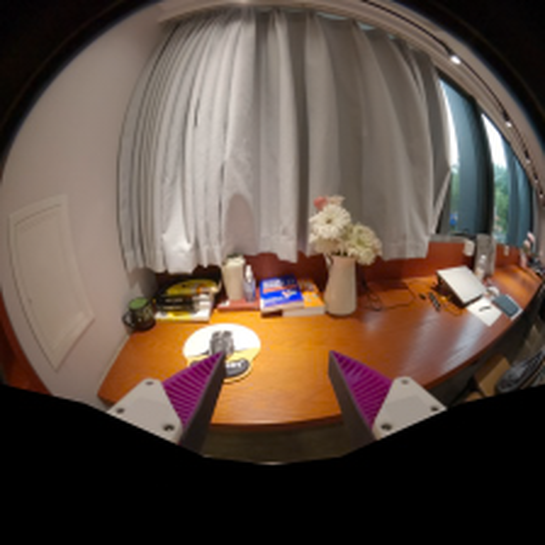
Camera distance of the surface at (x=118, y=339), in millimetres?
I'd estimate 539 millimetres.
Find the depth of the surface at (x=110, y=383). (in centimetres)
The depth is 40 centimetres.
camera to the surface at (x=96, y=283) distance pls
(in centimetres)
That's 46 centimetres.
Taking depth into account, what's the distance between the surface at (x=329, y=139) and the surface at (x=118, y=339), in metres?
They're about 0.98 metres apart.
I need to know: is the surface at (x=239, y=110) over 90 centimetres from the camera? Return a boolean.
False
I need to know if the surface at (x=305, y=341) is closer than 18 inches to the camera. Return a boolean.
False
